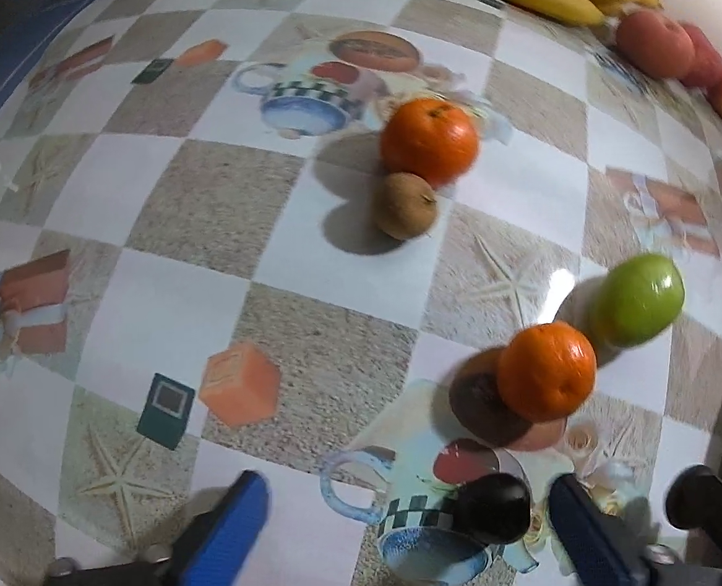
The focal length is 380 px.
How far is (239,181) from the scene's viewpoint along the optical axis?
15.8cm

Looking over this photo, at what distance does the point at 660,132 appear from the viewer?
0.652 feet

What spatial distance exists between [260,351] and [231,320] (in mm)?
17

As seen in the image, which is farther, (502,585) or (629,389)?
(629,389)

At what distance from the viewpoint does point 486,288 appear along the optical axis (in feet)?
0.489

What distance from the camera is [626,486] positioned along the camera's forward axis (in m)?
0.125

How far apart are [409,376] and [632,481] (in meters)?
0.119

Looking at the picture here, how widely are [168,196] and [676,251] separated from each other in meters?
0.269

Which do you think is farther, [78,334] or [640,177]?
[640,177]

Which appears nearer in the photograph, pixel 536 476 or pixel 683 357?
pixel 536 476

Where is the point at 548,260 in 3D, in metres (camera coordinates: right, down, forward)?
(0.083, -0.017, 0.156)

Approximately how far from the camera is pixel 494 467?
12.6 centimetres

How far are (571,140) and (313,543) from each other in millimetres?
235

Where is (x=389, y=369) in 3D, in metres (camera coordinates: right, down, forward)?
(0.010, 0.028, 0.136)

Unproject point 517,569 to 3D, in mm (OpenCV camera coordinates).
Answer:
(61, 109, 113)

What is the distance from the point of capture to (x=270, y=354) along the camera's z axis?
0.443 feet

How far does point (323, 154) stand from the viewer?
0.165 metres

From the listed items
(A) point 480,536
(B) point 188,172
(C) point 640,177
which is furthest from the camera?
(C) point 640,177

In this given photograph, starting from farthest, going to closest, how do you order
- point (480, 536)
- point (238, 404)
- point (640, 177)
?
point (640, 177) → point (238, 404) → point (480, 536)

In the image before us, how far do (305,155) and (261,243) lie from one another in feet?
0.155

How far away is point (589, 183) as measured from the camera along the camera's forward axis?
173 mm

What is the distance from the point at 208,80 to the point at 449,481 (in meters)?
0.232

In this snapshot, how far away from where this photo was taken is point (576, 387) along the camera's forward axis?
0.109m
